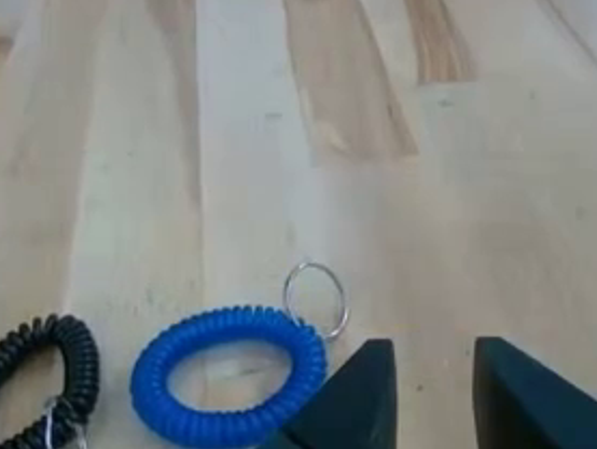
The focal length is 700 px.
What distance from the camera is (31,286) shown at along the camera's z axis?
0.25m

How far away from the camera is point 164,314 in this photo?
0.23 m

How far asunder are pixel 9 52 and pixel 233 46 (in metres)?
0.11

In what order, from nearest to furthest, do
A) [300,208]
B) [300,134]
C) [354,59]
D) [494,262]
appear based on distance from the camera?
[494,262] → [300,208] → [300,134] → [354,59]

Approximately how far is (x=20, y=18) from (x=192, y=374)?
25.8 cm

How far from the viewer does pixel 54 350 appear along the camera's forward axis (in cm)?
22.5

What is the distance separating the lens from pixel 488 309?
8.79 inches

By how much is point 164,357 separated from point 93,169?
10.8cm

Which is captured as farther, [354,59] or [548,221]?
[354,59]

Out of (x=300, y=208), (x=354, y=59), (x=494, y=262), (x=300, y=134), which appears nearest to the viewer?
(x=494, y=262)

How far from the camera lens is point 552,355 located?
20.8 centimetres

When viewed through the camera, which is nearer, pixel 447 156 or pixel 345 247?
pixel 345 247

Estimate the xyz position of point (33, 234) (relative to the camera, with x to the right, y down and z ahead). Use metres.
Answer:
(-0.094, 0.004, 0.267)

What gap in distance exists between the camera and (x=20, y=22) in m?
0.39

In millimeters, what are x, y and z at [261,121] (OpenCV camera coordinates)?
(-15, -43, 308)

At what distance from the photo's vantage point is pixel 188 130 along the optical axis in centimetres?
30.6

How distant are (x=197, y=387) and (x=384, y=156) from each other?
4.85 inches

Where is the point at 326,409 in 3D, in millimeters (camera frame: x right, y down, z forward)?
(3, 21, 80)

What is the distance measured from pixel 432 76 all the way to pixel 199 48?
115mm

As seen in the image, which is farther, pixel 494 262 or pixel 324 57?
pixel 324 57

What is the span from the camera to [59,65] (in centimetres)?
35.3

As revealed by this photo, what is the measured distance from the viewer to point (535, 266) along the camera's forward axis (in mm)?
235

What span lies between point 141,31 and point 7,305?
0.18 meters
